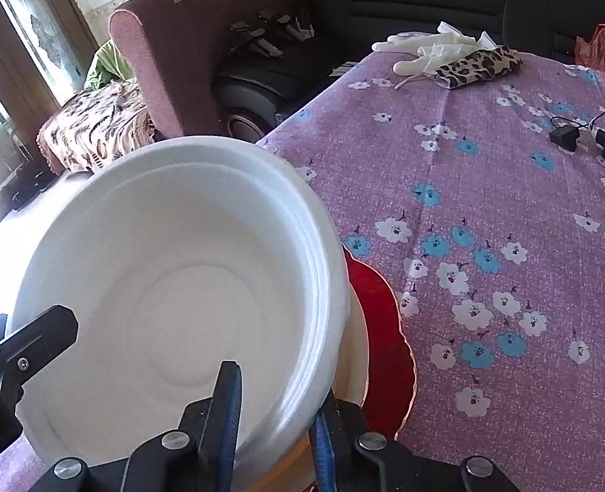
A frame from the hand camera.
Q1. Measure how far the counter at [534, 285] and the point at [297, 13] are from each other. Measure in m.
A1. approx 1.547 meters

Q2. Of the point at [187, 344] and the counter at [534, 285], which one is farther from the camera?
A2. It would be the counter at [534, 285].

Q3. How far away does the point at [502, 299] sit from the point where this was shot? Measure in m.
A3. Somewhere near 0.214 meters.

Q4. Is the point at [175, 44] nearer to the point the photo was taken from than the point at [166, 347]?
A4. No

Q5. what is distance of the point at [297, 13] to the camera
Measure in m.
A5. I'd estimate 1.335 meters.

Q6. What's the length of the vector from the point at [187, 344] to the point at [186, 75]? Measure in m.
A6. The distance is about 1.229 meters.

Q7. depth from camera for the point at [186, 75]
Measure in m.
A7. Around 1.125 meters.

